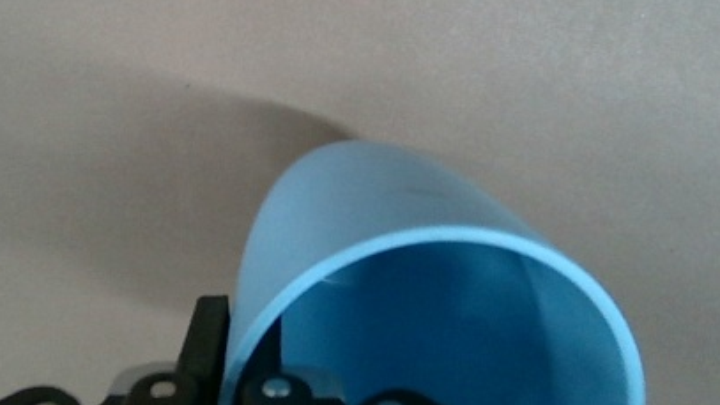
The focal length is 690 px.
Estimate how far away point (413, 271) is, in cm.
21.7
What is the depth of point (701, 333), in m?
0.246
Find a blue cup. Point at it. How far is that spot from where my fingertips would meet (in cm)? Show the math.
Where the fingertips would meet: at (236, 365), depth ≈ 16.4 cm
Blue cup: at (402, 280), depth ≈ 21.7 cm
Forward = object depth − fingertip depth = 21.7 − 16.4 = 5.3 cm
Right of the fingertips ≈ 4.9 cm
Down from the fingertips ≈ -0.7 cm
Straight-line distance = √(forward² + right² + down²) = √(5.3² + 4.9² + (-0.7)²) = 7.3 cm
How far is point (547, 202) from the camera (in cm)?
23.6
